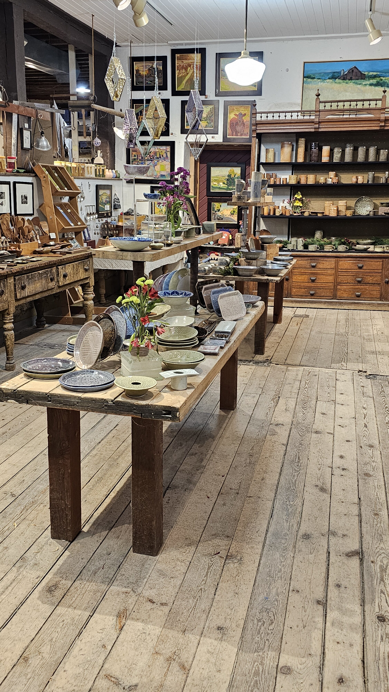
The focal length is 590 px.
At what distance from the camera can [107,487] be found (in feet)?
10.4

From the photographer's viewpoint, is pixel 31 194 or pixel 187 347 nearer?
pixel 187 347

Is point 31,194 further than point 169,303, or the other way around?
point 31,194

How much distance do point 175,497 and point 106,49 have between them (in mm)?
8451

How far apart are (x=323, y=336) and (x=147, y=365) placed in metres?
4.49

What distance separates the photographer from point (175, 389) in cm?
257

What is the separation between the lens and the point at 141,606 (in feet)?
7.44

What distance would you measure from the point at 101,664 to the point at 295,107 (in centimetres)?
860

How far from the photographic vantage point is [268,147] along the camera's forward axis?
9.18m

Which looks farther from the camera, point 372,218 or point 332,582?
point 372,218

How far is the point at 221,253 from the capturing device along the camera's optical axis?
288 inches

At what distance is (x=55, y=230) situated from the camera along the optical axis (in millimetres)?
6852

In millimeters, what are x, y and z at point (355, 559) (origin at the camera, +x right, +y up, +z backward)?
(712, -943, -2600)

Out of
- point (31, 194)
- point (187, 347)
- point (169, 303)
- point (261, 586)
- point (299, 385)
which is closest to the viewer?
point (261, 586)

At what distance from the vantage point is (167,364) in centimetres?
285

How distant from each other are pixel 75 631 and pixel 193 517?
2.96 ft

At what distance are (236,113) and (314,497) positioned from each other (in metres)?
7.52

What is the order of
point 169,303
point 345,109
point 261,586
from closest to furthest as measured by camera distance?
point 261,586 < point 169,303 < point 345,109

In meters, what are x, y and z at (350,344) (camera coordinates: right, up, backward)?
(1.70, 0.01, -6.41)

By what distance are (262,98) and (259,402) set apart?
243 inches

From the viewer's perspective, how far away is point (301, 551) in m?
2.65

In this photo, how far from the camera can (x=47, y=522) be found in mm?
2844

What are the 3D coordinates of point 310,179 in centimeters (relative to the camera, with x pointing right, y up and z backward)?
(174, 250, -885)
